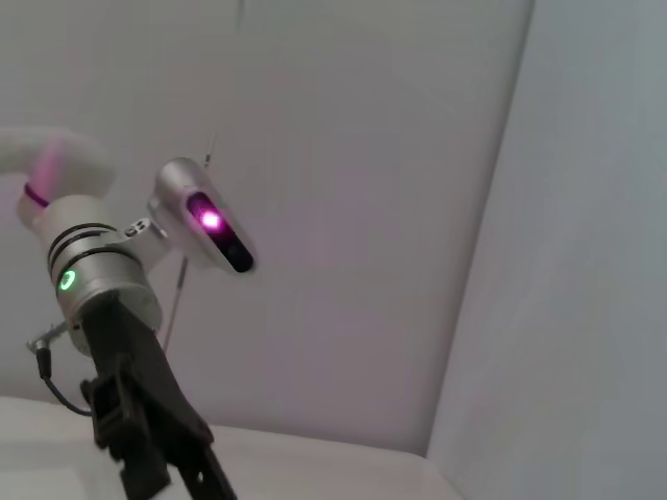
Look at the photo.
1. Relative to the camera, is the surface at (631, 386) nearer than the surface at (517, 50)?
yes
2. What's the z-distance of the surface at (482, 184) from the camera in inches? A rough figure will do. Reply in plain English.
About 34 inches.
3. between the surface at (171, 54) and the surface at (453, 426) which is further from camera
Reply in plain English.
The surface at (453, 426), I'd say.
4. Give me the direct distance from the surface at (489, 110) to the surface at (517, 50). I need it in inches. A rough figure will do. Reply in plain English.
Roughly 3 inches in a straight line.
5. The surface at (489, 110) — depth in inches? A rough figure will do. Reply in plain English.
Its depth is about 33 inches.
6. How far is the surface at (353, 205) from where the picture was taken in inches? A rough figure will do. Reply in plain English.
It's 32 inches away.
